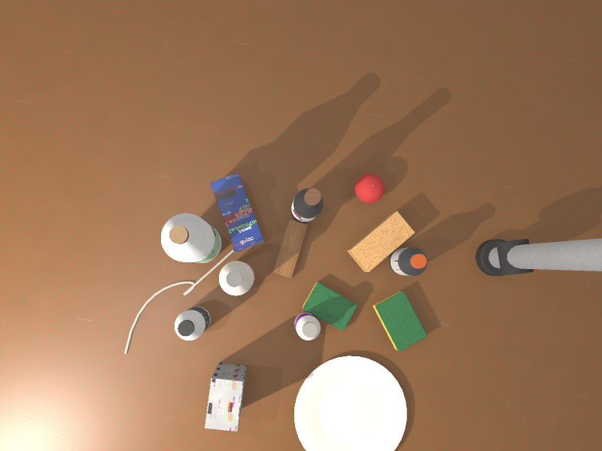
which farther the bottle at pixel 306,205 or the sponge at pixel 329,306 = the sponge
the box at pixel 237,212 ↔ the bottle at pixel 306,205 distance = 7 inches
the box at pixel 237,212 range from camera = 42 inches
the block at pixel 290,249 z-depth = 45 inches
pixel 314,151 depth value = 47 inches
